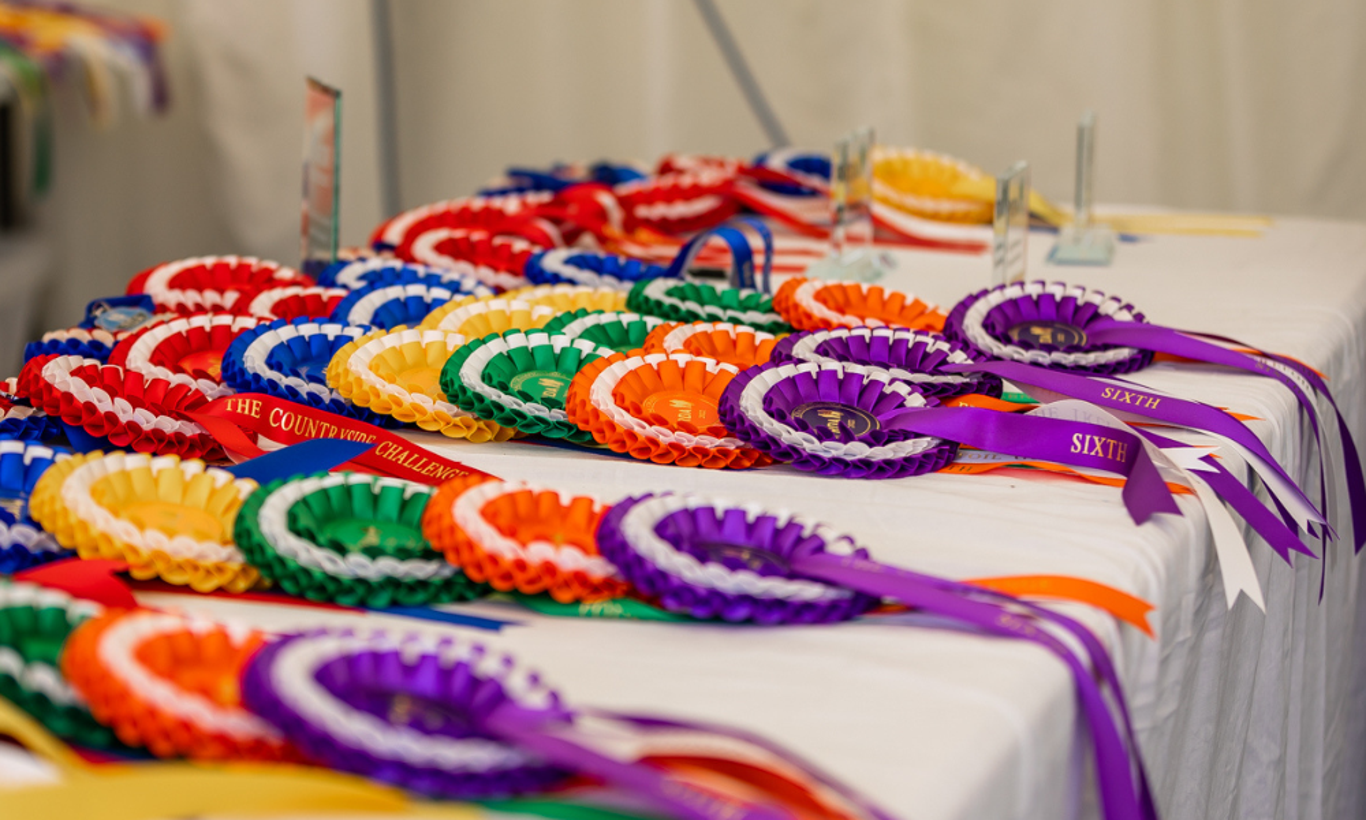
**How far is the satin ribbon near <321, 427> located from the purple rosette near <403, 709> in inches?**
Approx. 13.1 inches.

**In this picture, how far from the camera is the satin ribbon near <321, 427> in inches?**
Approx. 36.9 inches.

